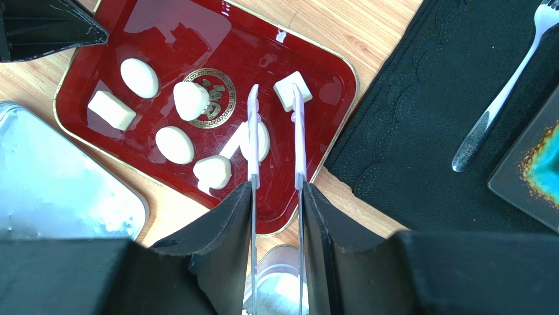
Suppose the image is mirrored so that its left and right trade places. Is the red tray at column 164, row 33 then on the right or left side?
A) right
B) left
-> A) right
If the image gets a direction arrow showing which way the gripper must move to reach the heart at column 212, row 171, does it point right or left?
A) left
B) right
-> A) left
